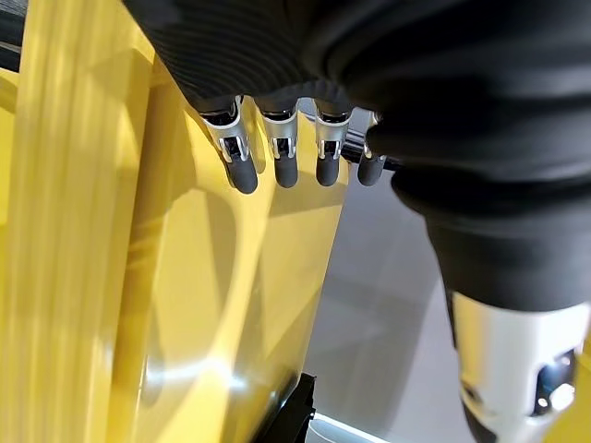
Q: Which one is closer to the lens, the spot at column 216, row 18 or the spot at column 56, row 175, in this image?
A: spot at column 216, row 18
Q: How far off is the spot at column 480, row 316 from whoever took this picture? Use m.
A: 0.063
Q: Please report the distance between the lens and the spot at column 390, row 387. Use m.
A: 0.731
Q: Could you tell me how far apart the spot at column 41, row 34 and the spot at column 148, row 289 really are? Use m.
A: 0.094
